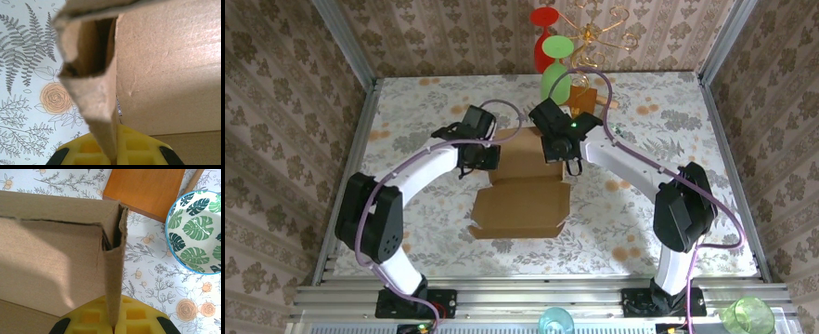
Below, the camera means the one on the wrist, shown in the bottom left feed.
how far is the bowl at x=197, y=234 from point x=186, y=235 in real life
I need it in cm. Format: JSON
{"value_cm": 2.0}
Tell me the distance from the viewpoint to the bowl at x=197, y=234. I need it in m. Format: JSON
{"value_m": 0.235}
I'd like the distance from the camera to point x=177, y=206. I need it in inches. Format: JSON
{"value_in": 7.8}
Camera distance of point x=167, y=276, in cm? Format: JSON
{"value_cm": 23.7}
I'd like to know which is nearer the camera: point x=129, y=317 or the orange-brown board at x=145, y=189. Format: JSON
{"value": "point x=129, y=317"}
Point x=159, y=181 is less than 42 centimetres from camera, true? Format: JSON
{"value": true}
